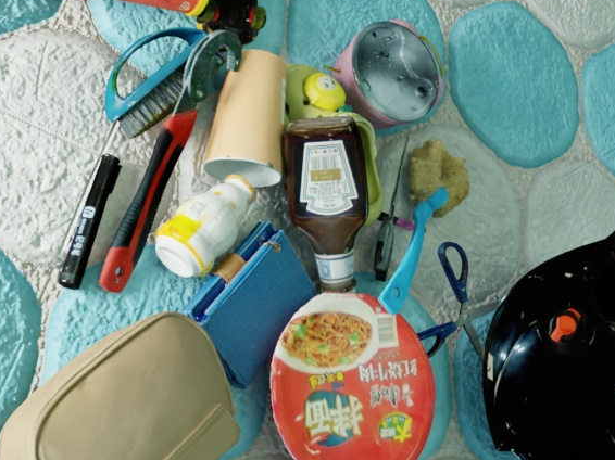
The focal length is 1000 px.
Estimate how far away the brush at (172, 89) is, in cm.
95.9
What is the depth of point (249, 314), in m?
0.938
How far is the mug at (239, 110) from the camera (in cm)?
98.7
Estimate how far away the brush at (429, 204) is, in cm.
107.3
